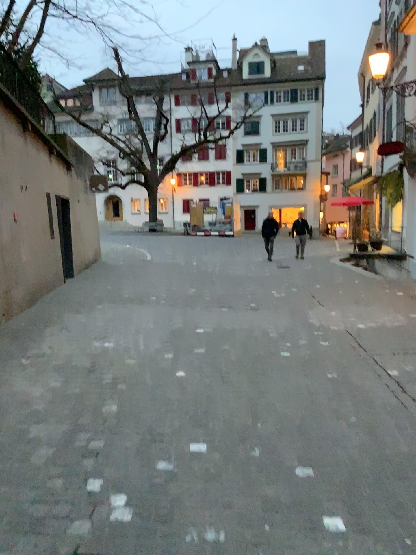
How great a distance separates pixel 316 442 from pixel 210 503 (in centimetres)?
93

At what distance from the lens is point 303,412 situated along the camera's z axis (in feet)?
10.9

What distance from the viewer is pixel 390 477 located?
97.9 inches

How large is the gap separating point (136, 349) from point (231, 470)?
8.24ft

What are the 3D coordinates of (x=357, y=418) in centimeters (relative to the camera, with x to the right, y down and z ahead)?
(106, 103, 323)

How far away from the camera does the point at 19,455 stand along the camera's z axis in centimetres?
265

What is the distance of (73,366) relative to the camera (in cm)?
425

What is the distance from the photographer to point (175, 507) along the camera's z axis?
2174mm

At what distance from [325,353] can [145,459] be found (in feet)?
8.91

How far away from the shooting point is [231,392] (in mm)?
3688

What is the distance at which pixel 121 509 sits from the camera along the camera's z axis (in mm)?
2154

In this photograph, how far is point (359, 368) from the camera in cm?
435

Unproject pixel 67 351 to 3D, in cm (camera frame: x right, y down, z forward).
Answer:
(-144, 82, 474)

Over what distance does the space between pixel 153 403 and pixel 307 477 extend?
1351 millimetres

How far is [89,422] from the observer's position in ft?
10.1

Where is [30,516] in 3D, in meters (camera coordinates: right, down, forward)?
(-0.81, 1.12, 2.10)
